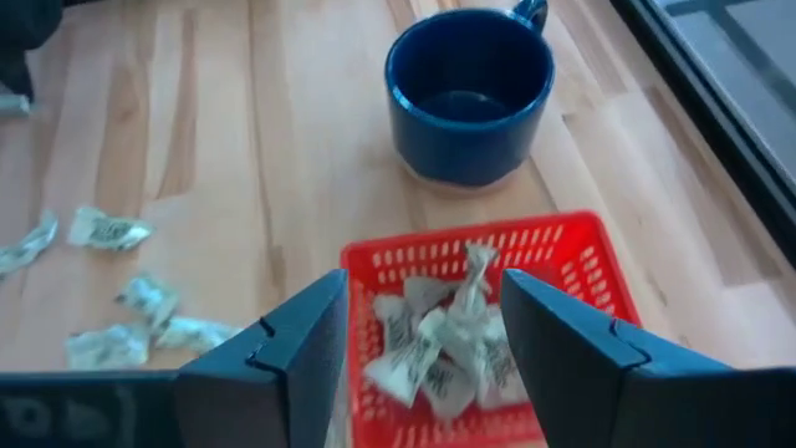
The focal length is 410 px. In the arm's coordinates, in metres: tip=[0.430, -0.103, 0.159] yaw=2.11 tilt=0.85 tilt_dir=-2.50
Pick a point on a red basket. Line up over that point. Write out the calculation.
Red basket: at (566, 254)
Spot straight below the gripper: (442, 369)
Error right in the image ≈ 0.084 m
Error up in the image ≈ 0.068 m
Image right, in the arm's axes = (cos(yaw), sin(yaw)) = (cos(2.11), sin(2.11)) = (-0.513, 0.858)
Image up, in the arm's axes = (-sin(yaw), cos(yaw)) = (-0.858, -0.513)
Move = error right × image right + error up × image up = 0.084 × (-0.513, 0.858) + 0.068 × (-0.858, -0.513) = (-0.101, 0.037) m
Goal = tip + move = (0.430, -0.103) + (-0.101, 0.037) = (0.329, -0.066) m
Length of the move = √((-0.101)² + 0.037²) = 0.108 m
Lined up before the move (within 0.02 m)? 0.108 ≥ 0.02, so no
